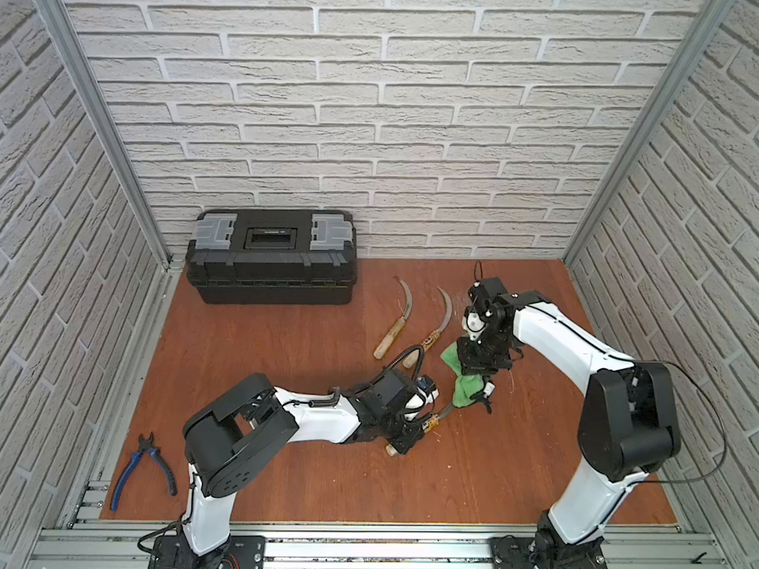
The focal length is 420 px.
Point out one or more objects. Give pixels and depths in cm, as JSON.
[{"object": "black plastic toolbox", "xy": [234, 257], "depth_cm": 99.7}, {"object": "blue handled pliers", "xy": [144, 447], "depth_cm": 87.2}]
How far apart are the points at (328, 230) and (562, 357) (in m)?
0.637
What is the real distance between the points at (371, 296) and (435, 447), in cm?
42.2
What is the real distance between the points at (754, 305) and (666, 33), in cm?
53.6
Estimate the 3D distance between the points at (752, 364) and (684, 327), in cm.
14.9
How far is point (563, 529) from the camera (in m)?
0.642
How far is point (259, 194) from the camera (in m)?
1.115
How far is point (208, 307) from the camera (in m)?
1.119
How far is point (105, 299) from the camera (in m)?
0.973
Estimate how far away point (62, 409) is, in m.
0.831
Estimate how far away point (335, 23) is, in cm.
80.0
